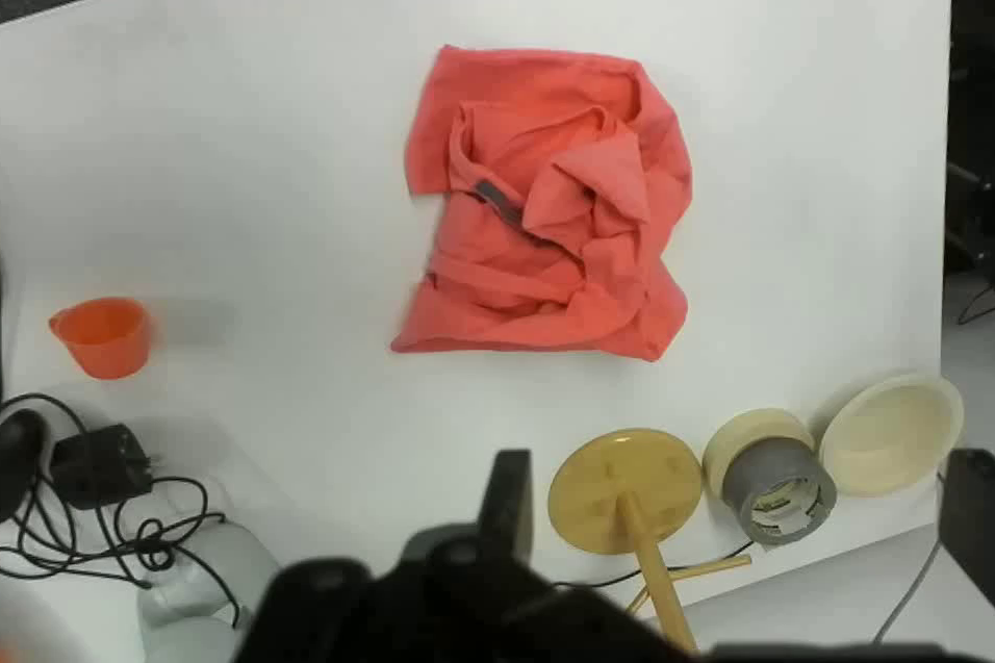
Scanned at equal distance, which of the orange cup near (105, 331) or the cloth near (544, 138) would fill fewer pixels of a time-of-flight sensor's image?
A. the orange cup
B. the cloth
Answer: A
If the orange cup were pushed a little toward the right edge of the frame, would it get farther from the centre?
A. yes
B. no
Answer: B
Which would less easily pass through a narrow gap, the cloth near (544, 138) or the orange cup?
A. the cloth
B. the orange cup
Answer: A
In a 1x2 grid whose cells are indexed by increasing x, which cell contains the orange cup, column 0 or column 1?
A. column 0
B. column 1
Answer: A
